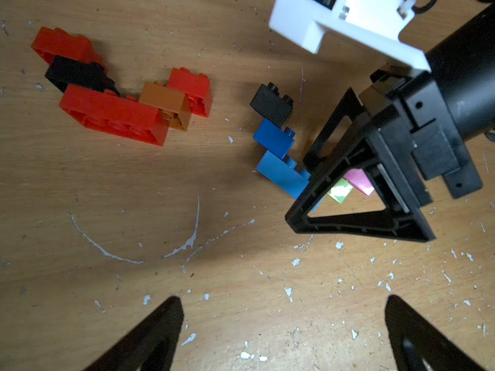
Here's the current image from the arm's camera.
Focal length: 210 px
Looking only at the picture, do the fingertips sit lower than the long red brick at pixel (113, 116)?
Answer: Yes.
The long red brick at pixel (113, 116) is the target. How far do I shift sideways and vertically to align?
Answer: It needs 12.9 centimetres to the left and 6.1 centimetres up.
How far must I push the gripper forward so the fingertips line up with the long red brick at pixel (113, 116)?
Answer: About 10.6 centimetres.
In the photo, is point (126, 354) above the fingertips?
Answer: No.
